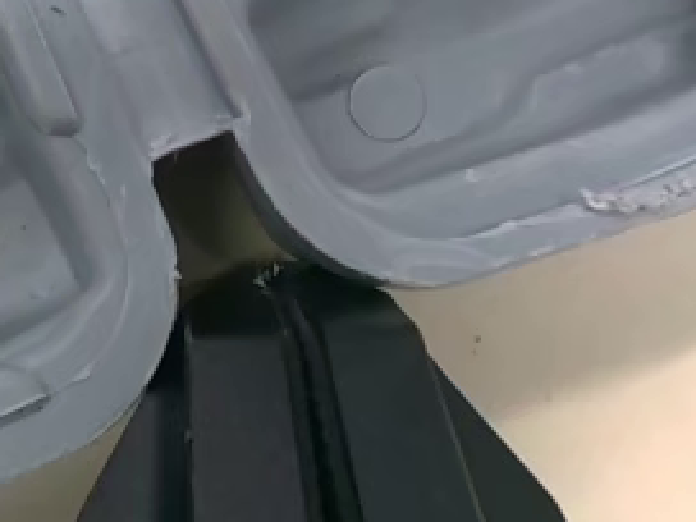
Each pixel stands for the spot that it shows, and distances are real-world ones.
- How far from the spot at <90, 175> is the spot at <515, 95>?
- 4.4cm
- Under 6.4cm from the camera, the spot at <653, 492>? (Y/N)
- N
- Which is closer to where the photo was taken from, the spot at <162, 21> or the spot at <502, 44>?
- the spot at <162, 21>
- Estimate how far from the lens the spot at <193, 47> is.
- 8.3cm
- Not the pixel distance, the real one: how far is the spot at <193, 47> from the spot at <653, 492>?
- 6.9cm
